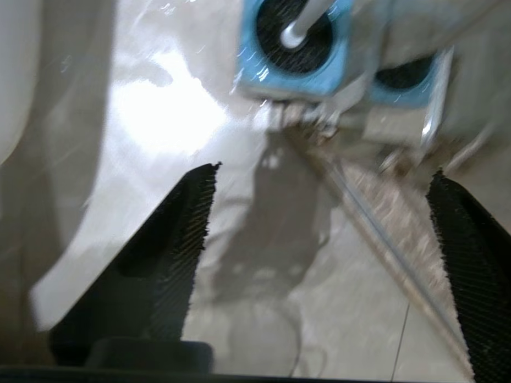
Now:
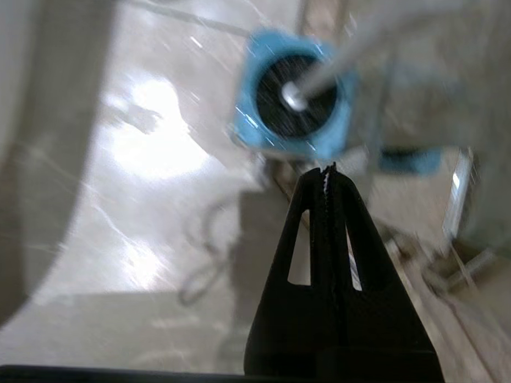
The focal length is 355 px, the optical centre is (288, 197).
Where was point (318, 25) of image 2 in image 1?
out of view
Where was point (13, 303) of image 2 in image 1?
[52, 254]
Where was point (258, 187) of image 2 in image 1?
[267, 135]
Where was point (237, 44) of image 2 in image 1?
out of view
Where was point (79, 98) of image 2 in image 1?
[91, 58]
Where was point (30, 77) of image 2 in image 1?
[43, 40]
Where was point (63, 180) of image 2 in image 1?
[84, 138]
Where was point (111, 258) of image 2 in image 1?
[135, 209]
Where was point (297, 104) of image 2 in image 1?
[297, 40]
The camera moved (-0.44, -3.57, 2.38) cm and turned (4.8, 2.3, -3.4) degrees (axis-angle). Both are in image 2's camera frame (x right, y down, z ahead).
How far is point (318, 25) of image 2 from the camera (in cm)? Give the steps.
In image 1: out of view, so can't triangulate
Depth by eye ≈ 48.2 cm
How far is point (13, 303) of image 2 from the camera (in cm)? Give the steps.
In image 1: (52, 254)
Lens distortion: too large to triangulate
Depth by eye ≈ 43.8 cm
